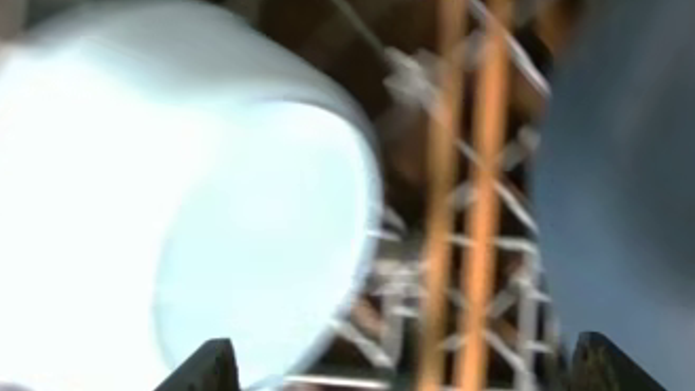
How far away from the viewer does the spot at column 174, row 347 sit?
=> 7 inches
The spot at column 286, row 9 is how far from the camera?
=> 11 inches
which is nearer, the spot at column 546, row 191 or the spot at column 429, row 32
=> the spot at column 546, row 191
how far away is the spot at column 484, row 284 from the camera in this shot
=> 10 inches
